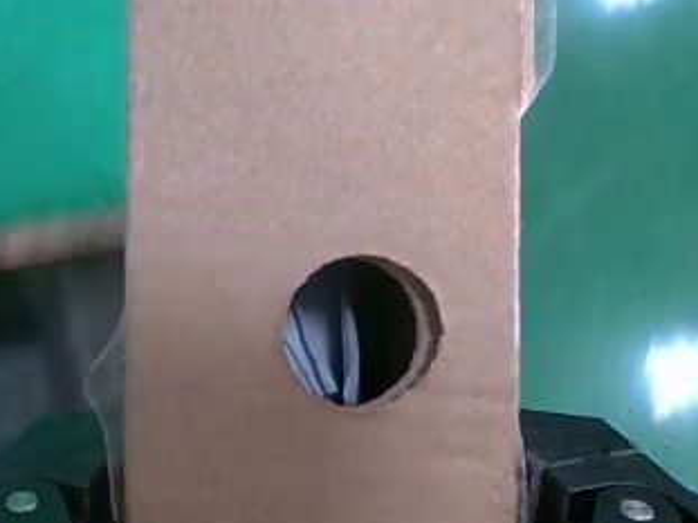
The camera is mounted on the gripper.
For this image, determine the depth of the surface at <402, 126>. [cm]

Close to 12.6 cm.

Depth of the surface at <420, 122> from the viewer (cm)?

Estimated at 12.6 cm.

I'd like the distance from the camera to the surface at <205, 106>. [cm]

12.2 cm, roughly.

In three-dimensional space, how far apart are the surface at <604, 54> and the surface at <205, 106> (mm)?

Close to 601 mm.

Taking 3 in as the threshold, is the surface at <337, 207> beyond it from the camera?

yes

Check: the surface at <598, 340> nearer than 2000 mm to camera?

yes

